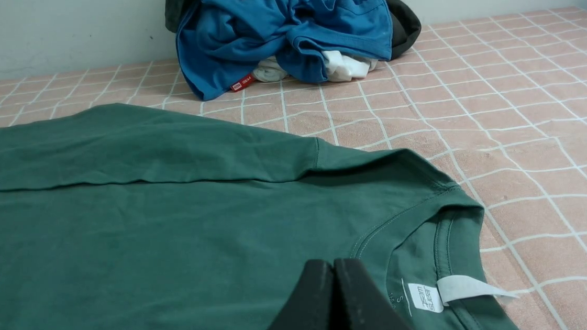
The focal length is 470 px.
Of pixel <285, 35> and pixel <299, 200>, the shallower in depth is pixel <299, 200>.
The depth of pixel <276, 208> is 39.1 cm.
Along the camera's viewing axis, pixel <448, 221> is 34.9 cm out.
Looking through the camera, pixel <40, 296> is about 33.8 cm away.
